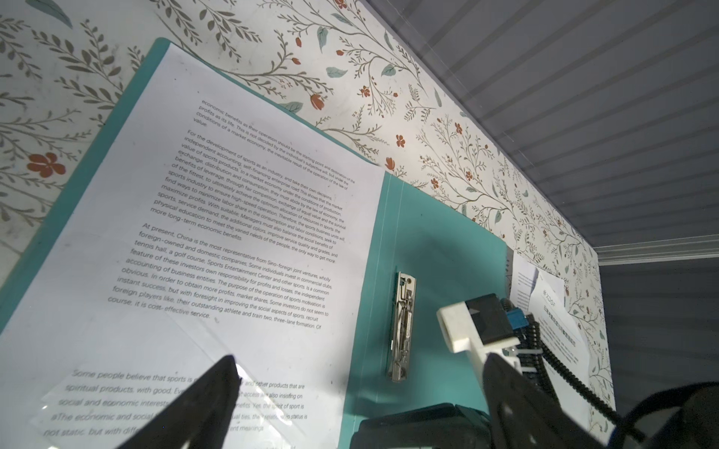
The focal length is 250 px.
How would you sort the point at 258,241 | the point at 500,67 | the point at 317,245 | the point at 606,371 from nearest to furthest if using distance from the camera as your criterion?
the point at 258,241 → the point at 317,245 → the point at 500,67 → the point at 606,371

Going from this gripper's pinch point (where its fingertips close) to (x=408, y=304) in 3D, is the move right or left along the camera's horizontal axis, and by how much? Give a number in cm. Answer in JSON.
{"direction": "right", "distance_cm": 5.3}

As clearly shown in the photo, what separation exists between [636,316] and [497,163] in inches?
22.85

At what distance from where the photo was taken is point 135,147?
0.172 meters

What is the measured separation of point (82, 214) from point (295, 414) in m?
0.190

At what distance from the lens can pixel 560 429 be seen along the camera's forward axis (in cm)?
6.1

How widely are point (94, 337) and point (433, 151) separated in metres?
0.374

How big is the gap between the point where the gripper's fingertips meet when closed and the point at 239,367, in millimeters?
130

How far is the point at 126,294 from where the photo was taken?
15.6 centimetres

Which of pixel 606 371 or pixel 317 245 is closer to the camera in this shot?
pixel 317 245

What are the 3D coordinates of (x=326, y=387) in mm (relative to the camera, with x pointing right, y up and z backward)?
(-28, -128, -213)

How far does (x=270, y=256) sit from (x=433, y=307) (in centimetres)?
19.9

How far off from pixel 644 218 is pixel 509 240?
434 millimetres

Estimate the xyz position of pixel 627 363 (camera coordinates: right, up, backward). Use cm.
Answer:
(65.9, -31.8, -61.9)

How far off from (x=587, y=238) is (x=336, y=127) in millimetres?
819

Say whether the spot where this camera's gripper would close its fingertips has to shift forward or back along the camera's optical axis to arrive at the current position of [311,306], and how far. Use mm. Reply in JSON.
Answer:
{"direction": "forward", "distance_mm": 125}

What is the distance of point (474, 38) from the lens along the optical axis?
382mm

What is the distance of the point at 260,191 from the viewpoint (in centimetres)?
21.5

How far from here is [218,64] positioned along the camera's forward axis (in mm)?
216

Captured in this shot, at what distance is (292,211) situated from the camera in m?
0.227

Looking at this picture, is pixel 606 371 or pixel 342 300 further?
pixel 606 371

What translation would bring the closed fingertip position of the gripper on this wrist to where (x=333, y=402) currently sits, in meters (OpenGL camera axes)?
(-0.021, -0.089, -0.120)

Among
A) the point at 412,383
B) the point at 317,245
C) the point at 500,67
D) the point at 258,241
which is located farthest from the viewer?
the point at 500,67

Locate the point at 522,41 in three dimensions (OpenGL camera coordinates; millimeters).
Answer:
(237, 250, -367)

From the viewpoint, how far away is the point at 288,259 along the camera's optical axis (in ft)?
0.710

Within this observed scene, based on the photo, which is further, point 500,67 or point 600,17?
point 500,67

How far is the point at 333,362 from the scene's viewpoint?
0.723 ft
